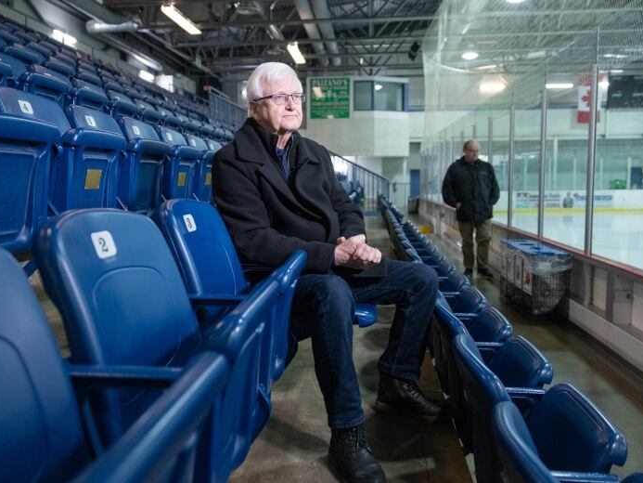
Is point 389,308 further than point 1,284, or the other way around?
point 389,308

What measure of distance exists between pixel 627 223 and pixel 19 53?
242 inches

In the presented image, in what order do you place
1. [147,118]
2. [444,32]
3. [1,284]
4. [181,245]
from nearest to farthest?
[1,284] < [181,245] < [147,118] < [444,32]

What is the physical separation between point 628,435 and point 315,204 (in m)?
1.46

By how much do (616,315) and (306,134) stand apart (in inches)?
606

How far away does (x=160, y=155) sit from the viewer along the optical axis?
9.78 feet

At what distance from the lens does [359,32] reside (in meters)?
17.0

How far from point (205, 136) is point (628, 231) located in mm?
4920

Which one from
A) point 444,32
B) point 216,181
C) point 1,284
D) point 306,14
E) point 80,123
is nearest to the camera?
point 1,284

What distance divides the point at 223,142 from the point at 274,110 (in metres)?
6.13

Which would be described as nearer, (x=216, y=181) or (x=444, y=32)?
(x=216, y=181)

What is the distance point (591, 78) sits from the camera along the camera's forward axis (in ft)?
11.8

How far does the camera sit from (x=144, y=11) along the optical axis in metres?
12.9

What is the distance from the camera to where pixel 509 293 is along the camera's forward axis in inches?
161

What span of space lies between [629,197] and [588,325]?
3155 millimetres

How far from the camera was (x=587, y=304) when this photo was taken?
341 cm

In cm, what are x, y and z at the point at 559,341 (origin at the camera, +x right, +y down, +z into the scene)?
(143, 60, 316)

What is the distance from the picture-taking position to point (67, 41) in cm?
1251

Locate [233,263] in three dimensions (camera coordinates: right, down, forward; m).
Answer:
(-0.26, 0.06, 1.57)

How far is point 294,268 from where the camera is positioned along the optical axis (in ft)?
3.90

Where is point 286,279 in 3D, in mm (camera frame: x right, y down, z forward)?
(-71, 76, 1070)

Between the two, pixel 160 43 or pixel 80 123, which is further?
pixel 160 43

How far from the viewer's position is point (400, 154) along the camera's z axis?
17579 millimetres
